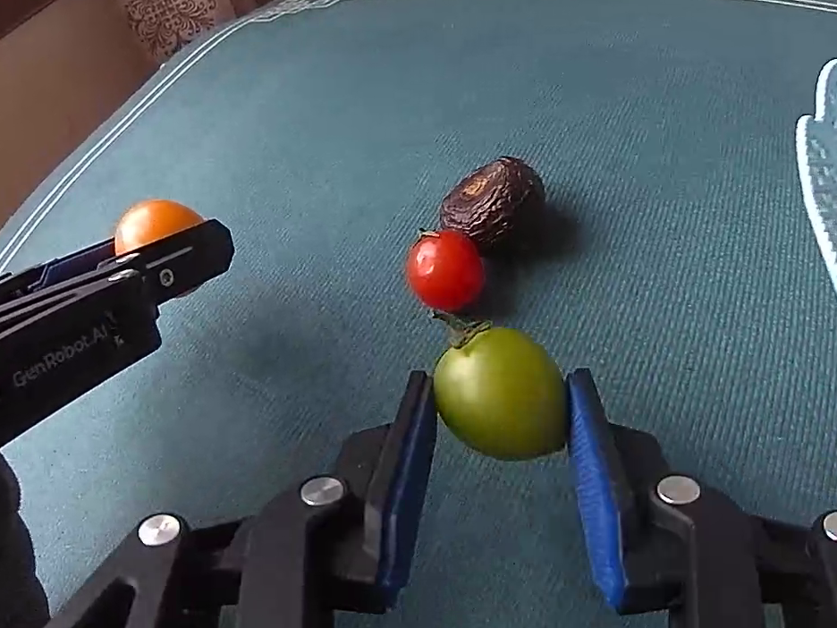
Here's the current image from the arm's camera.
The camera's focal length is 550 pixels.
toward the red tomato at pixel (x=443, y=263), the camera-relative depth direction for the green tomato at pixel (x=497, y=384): farther
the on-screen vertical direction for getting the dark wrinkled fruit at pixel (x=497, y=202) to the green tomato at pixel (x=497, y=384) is down
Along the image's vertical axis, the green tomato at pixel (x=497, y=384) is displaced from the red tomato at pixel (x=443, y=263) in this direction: down.
